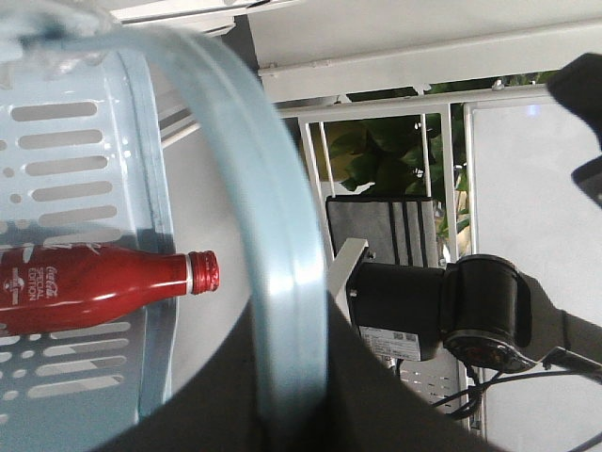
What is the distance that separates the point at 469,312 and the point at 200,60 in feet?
1.317

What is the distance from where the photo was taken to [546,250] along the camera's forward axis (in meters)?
1.030

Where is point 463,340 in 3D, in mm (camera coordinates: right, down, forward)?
(131, 101, 358)

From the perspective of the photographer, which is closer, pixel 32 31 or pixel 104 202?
pixel 32 31

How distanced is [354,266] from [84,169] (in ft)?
0.920

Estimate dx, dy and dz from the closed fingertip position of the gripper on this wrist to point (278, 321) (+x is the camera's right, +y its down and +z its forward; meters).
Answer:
(-0.002, -0.011, -0.044)

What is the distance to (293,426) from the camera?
3.14 inches

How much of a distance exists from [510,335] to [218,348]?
0.388 m

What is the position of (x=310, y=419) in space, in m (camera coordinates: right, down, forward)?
(0.003, 0.037, 0.081)

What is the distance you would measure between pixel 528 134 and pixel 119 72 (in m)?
0.908

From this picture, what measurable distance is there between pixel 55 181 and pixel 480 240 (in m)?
0.989

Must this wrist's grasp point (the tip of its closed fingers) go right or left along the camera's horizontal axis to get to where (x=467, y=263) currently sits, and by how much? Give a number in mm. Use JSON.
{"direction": "right", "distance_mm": 170}

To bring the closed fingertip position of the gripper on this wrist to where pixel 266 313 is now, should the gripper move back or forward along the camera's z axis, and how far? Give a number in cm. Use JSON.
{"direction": "back", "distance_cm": 4.5}

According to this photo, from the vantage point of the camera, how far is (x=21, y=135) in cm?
27.3

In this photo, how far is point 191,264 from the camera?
286 millimetres

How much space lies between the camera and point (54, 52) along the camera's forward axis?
0.169 m

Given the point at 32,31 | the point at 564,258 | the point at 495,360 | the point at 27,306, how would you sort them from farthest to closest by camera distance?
the point at 564,258, the point at 495,360, the point at 27,306, the point at 32,31

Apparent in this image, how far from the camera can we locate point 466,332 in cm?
35.9

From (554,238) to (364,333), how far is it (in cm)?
73.7

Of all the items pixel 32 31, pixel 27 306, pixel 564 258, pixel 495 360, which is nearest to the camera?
pixel 32 31

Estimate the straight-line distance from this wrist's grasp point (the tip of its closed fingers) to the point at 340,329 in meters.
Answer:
0.030

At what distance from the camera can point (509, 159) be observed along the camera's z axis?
39.27 inches

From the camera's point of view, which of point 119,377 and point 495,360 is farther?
point 495,360

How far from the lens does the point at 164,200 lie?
1.017 ft

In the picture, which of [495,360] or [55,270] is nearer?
[55,270]

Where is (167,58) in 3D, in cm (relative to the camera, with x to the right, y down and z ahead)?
(-2.3, -2.7, 8.5)

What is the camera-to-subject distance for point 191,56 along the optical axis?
8.5 cm
